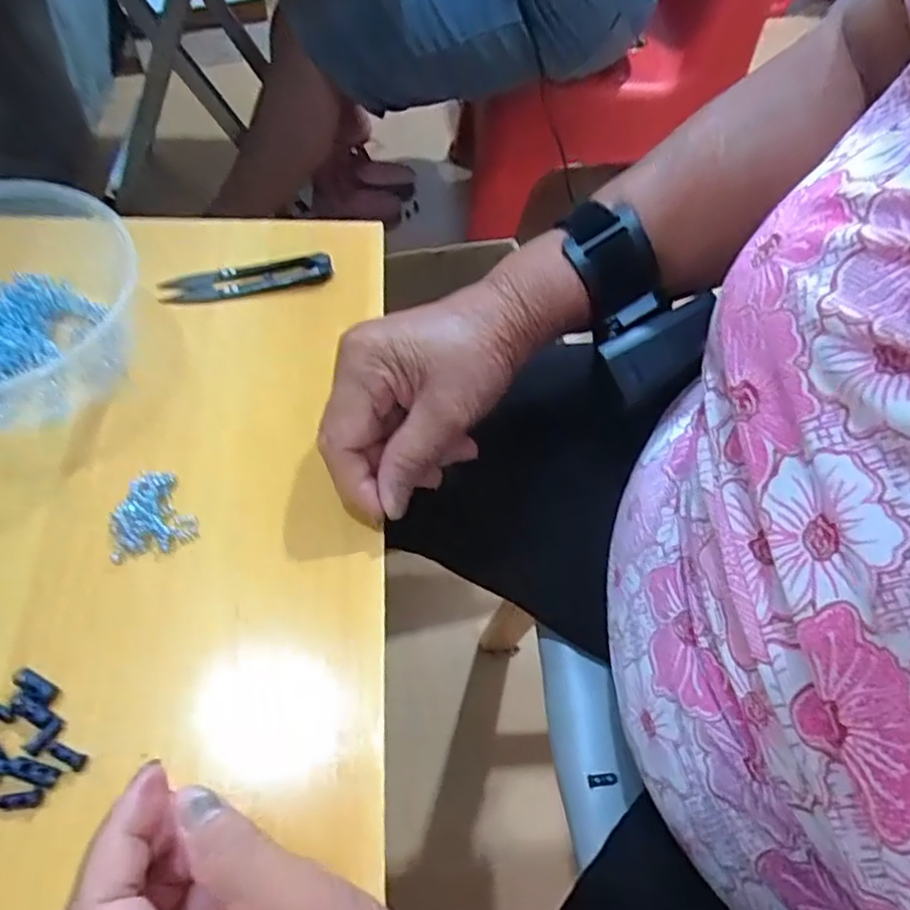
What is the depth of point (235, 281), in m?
0.394
